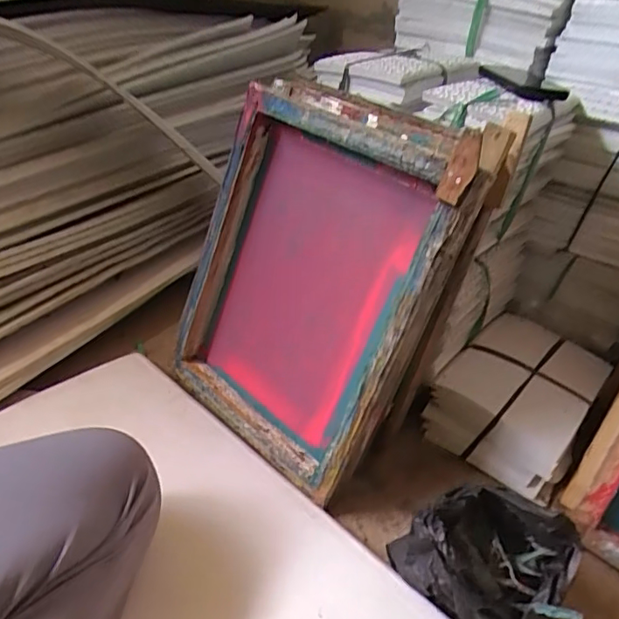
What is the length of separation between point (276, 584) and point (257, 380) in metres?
0.32

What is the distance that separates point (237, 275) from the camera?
0.78 m

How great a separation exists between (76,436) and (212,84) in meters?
0.67

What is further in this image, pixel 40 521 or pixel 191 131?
pixel 191 131

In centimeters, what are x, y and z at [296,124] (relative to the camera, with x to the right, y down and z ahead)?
(-1.5, -22.5, 64.5)

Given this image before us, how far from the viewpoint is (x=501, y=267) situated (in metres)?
0.85

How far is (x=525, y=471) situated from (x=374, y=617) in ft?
0.97

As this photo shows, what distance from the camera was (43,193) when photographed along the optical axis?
0.91 meters

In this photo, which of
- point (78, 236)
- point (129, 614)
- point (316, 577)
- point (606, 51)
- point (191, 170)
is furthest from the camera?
point (191, 170)

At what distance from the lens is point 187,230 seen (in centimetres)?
103.1

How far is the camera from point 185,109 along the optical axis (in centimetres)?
91.5

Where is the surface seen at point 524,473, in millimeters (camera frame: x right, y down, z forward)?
(294, 225, 725)

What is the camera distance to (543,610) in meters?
0.54

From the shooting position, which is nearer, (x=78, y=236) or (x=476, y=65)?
(x=476, y=65)

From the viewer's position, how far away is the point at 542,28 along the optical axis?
2.443 ft

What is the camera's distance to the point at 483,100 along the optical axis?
0.63 metres

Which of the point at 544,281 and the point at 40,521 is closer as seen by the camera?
the point at 40,521

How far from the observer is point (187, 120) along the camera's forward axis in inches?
37.02

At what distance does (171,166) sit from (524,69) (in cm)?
61.7

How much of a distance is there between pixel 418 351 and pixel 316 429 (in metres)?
0.18

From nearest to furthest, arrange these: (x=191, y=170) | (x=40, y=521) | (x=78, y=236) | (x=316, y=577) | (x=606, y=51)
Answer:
(x=40, y=521)
(x=316, y=577)
(x=606, y=51)
(x=78, y=236)
(x=191, y=170)

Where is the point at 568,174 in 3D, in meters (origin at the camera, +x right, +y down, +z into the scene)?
(0.396, -0.206, 0.807)

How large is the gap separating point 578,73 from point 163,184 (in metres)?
0.71
